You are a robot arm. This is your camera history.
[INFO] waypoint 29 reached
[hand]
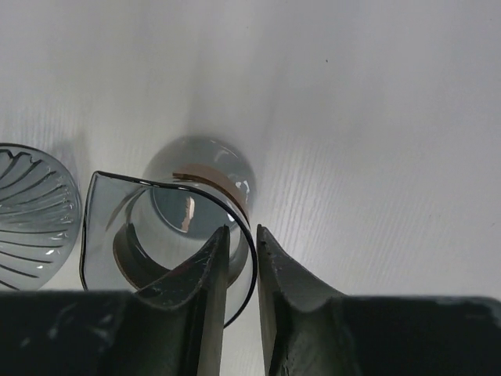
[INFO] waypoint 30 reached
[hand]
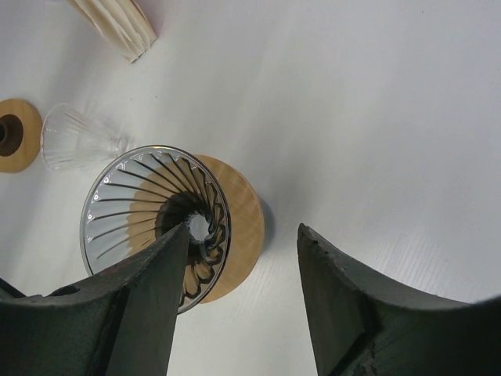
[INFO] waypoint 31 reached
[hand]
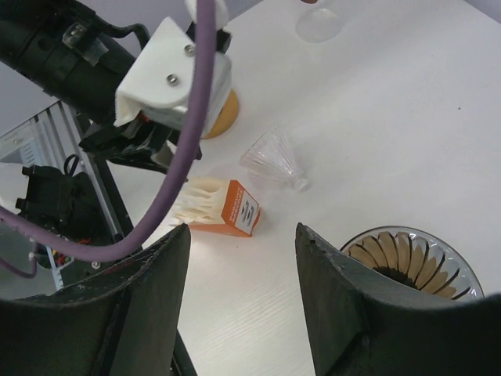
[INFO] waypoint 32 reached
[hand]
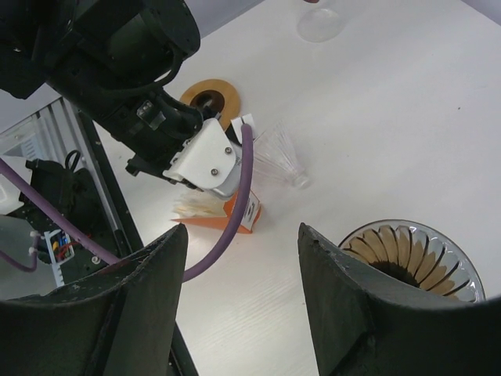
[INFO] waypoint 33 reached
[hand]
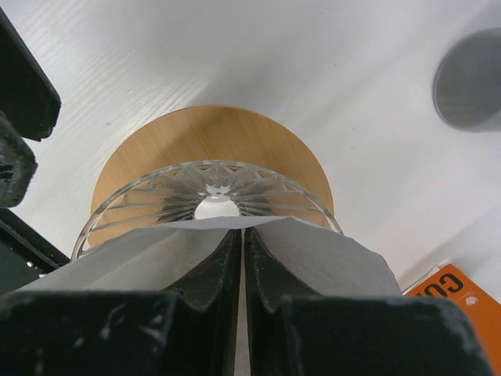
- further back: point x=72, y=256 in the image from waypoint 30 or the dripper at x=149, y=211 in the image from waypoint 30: point x=72, y=256 in the image from waypoint 30
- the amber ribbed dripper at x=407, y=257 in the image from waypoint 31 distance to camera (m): 0.26
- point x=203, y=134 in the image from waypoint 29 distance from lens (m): 0.24
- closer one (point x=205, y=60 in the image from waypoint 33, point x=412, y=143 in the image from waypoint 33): point x=205, y=60 in the image from waypoint 33
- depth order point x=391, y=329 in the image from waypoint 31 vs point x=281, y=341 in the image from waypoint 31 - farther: point x=281, y=341 in the image from waypoint 31
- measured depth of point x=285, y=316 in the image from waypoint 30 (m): 0.36
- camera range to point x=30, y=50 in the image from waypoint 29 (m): 0.22
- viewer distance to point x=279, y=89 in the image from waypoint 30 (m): 0.38
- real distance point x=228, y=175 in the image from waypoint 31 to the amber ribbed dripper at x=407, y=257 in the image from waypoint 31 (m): 0.31
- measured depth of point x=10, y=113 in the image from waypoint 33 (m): 0.08
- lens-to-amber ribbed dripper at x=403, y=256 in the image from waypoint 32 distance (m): 0.27
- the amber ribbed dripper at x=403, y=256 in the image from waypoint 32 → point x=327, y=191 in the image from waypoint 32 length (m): 0.21
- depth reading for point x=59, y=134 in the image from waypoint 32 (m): 0.63
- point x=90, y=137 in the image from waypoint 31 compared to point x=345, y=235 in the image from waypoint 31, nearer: point x=90, y=137 in the image from waypoint 31
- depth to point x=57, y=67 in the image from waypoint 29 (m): 0.22
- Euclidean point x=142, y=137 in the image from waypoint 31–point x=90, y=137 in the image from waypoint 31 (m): 0.05
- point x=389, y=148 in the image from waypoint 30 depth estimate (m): 0.34
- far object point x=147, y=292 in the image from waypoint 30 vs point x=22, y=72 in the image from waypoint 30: point x=22, y=72 in the image from waypoint 30
